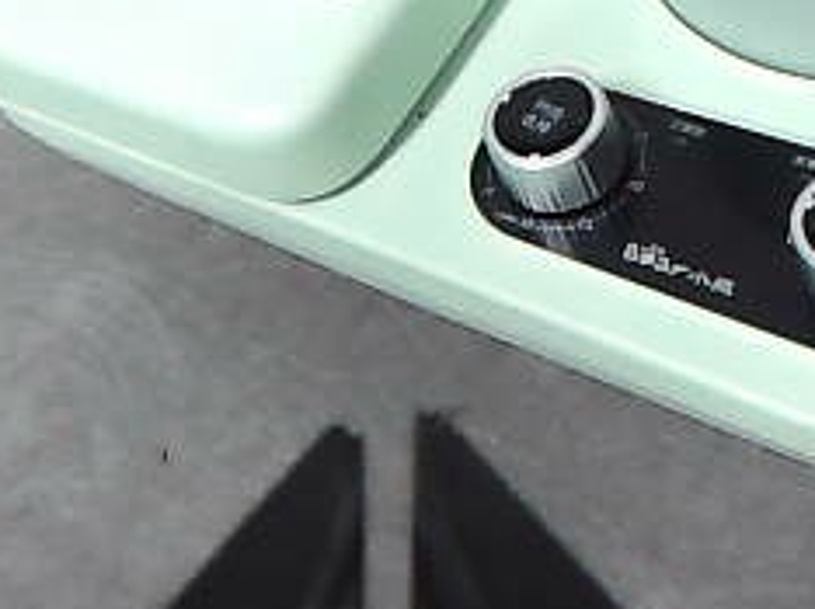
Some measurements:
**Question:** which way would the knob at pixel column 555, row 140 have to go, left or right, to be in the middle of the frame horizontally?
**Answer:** left

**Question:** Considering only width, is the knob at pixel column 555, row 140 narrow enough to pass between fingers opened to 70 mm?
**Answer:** yes

